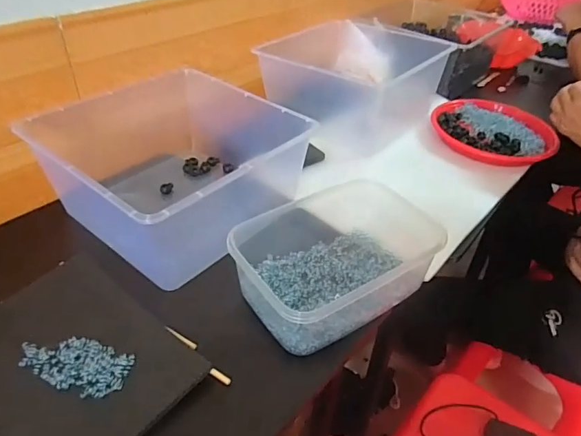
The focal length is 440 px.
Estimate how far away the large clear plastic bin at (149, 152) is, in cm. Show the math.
Edge pixels: (108, 247), (304, 116)
True span ≈ 35.6 cm
Span in the image = √((304 - 108)² + (247 - 116)²) = 236 px
Depth = focal length × true span / span in the image = 440 × 35.6 / 236 = 66.4 cm
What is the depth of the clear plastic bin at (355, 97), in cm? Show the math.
Edge pixels: (253, 51), (454, 49)
True span ≈ 42.4 cm
Span in the image = √((454 - 253)² + (51 - 49)²) = 201 px
Depth = focal length × true span / span in the image = 440 × 42.4 / 201 = 92.8 cm
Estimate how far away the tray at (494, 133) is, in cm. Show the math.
Edge pixels: (430, 118), (559, 146)
True span ≈ 26.6 cm
Span in the image = √((559 - 430)² + (146 - 118)²) = 132 px
Depth = focal length × true span / span in the image = 440 × 26.6 / 132 = 88.7 cm
